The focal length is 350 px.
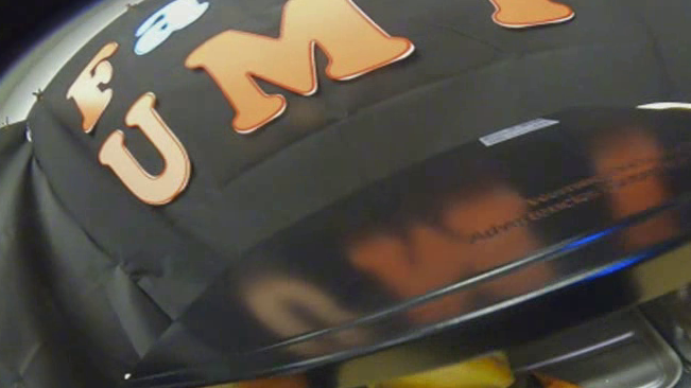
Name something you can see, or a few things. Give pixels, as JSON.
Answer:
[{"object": "open toaster oven", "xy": [489, 221]}, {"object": "tray", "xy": [596, 369]}]

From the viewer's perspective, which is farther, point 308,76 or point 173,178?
point 173,178

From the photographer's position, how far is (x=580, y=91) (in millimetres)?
488

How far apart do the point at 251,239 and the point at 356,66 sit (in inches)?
19.24

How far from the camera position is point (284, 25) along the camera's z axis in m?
0.581

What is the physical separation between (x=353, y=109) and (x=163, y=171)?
1.603ft

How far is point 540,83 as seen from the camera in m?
0.509

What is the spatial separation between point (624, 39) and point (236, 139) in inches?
30.78

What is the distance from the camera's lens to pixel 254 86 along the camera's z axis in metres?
0.646

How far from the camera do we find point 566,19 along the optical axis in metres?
0.449

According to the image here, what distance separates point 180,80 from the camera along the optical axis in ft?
2.204

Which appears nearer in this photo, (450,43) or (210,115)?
(450,43)

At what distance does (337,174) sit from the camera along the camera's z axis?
68.1 centimetres

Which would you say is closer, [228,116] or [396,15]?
[396,15]

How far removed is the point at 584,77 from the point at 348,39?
0.418 m

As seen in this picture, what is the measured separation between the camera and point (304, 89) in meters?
0.633

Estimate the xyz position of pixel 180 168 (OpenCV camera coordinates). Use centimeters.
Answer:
(-39.2, -9.0, 75.7)

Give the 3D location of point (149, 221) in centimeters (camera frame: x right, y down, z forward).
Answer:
(-55.9, 4.8, 86.3)
